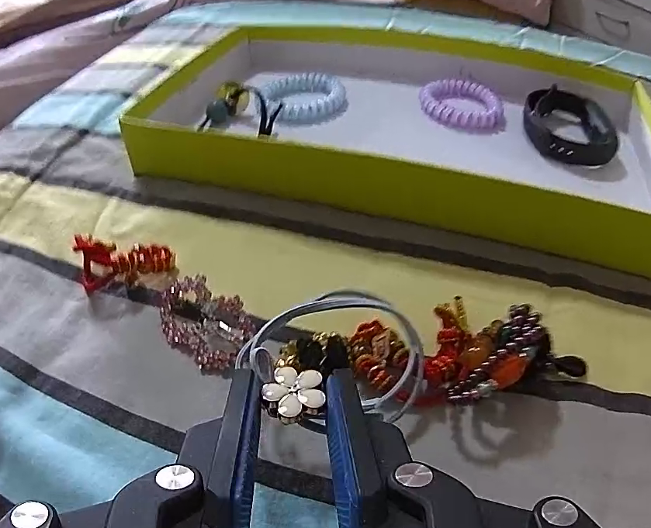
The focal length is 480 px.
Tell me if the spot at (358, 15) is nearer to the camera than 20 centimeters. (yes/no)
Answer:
no
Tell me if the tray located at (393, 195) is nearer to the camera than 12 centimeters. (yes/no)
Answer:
no
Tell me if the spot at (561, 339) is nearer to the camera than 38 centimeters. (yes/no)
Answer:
yes
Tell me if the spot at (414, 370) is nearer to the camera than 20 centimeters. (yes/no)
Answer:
yes
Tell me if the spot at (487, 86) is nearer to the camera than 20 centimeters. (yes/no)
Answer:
no
